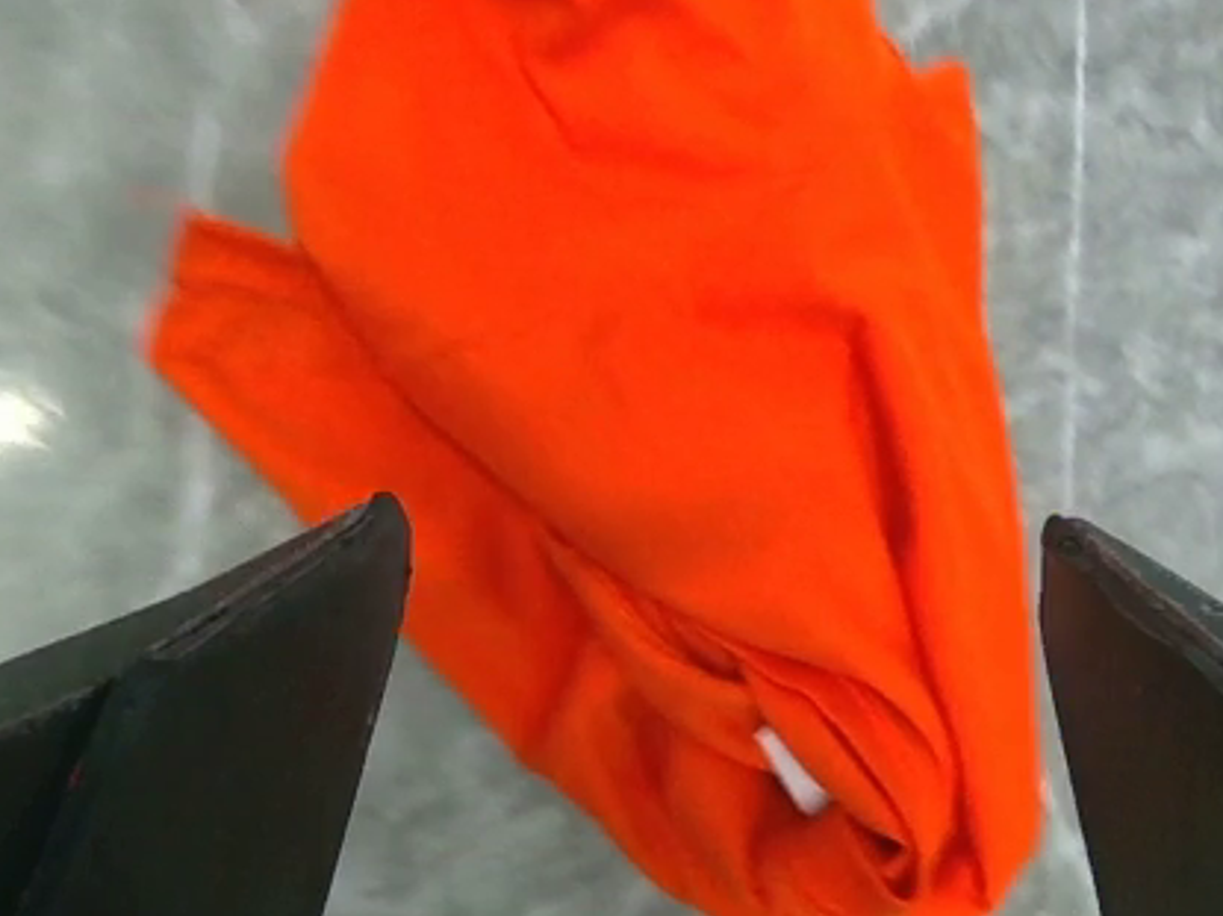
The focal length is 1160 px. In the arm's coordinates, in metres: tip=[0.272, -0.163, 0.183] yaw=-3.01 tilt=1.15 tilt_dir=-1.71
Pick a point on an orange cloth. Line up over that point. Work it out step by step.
Orange cloth: at (623, 290)
Where the gripper would land: (400, 574)
Gap right in the image ≈ 0.044 m
Gap up in the image ≈ 0.074 m
Image right, in the arm's axes = (cos(yaw), sin(yaw)) = (cos(-3.01), sin(-3.01)) = (-0.991, -0.131)
Image up, in the arm's axes = (-sin(yaw), cos(yaw)) = (0.131, -0.991)
Move = gap right · image right + gap up · image up = 0.044 · (-0.991, -0.131) + 0.074 · (0.131, -0.991) = (-0.034, -0.079) m
New position = tip + move = (0.272, -0.163) + (-0.034, -0.079) = (0.238, -0.242) m
Length of the move = √((-0.034)² + (-0.079)²) = 0.086 m
Lined up already (within 0.02 m)? 0.086 ≥ 0.02, so no
